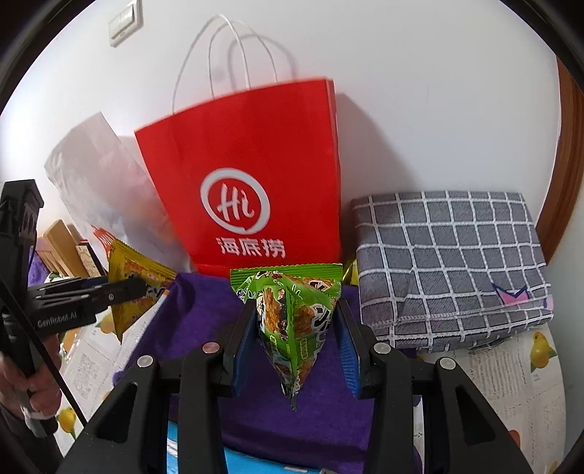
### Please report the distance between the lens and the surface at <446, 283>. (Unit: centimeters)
22.9 cm

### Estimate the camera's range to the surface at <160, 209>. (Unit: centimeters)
31.4 cm

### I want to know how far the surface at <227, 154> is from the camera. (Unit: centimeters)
20.3 cm

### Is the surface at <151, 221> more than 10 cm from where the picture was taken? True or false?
true

